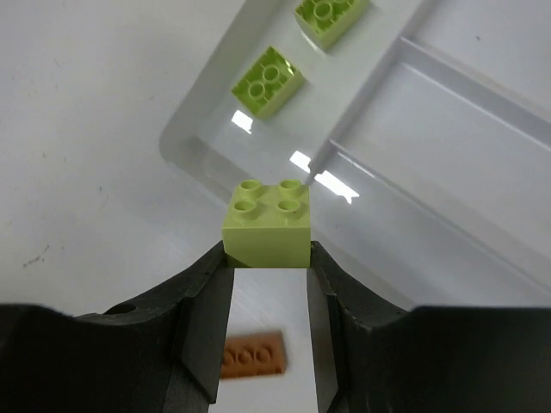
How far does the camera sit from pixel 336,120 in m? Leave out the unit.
0.26
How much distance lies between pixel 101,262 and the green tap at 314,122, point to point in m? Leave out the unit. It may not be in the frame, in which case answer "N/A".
N/A
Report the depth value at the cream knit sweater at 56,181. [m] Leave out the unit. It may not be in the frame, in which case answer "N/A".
N/A
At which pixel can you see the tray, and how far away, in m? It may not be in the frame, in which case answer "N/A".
189,151, 0.29 metres
